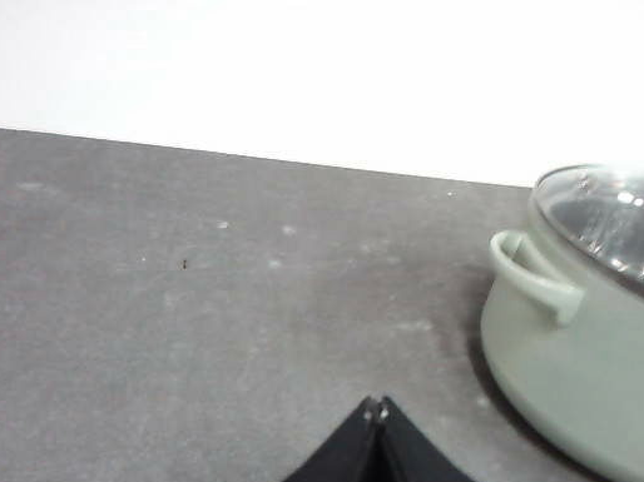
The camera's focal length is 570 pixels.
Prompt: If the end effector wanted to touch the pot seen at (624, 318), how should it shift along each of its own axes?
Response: Right: 5.3 in, down: 1.8 in and forward: 6.8 in

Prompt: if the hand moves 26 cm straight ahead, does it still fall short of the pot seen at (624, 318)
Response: No

